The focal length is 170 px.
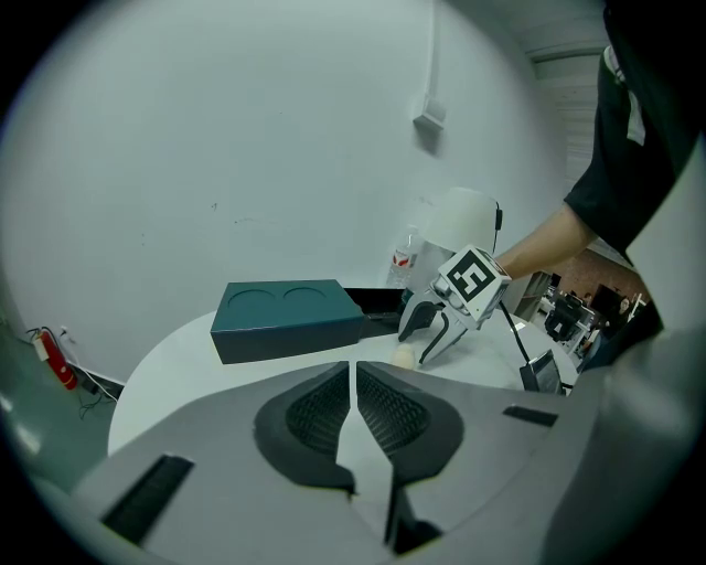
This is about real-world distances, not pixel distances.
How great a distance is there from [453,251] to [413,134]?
35.3 centimetres

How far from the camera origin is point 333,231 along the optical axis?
1.409 ft

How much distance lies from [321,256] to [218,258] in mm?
274

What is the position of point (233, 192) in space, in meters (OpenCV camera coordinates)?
(-0.275, -0.210, 0.311)

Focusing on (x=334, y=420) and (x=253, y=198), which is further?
(x=253, y=198)

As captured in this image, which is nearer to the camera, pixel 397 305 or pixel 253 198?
pixel 253 198

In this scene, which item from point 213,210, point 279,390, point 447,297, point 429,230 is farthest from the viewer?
point 429,230

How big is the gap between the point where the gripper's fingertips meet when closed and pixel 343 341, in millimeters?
193

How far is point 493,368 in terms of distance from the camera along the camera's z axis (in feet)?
0.94

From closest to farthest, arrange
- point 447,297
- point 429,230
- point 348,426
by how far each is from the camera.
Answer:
point 348,426 → point 447,297 → point 429,230

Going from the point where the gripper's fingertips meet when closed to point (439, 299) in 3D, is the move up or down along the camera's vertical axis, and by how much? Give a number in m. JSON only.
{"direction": "up", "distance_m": 0.025}

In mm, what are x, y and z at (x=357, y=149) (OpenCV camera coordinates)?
(15, -334, 353)

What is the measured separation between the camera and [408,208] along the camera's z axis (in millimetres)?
462

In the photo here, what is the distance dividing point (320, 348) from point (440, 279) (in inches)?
9.01

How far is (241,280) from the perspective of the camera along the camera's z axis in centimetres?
40.3

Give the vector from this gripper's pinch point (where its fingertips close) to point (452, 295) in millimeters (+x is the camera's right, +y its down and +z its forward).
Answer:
(146, -34, 122)

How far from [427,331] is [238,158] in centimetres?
61.0

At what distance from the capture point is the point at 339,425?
0.292 ft

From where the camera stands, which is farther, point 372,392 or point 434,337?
point 434,337

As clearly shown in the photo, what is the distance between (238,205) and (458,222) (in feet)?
1.76

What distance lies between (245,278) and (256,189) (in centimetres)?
23.0

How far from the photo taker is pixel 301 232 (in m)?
0.41

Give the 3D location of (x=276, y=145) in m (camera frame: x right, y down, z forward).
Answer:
(-0.172, -0.313, 0.295)

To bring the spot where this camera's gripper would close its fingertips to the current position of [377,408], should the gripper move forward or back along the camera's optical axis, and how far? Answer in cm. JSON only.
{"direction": "back", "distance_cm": 2.8}

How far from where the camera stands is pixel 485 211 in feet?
1.12

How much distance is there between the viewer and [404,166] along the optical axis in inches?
15.84

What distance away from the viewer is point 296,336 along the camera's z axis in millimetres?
241
